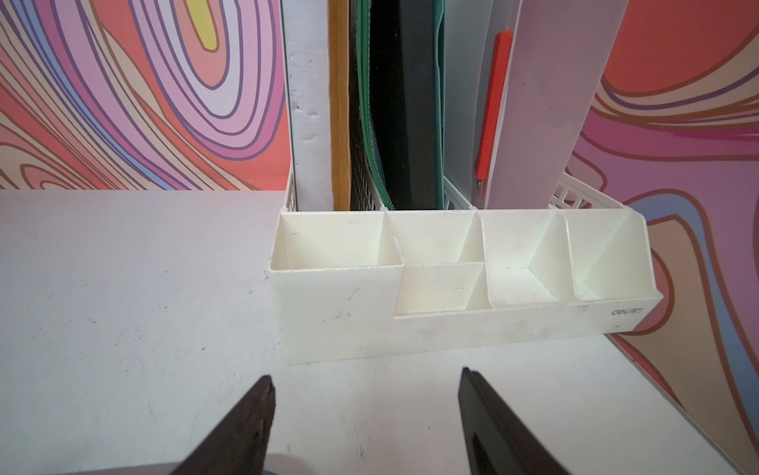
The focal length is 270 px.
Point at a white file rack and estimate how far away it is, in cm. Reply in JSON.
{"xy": [341, 316], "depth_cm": 18.9}
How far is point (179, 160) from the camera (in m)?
0.422
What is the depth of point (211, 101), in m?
0.393
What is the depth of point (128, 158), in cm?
41.0
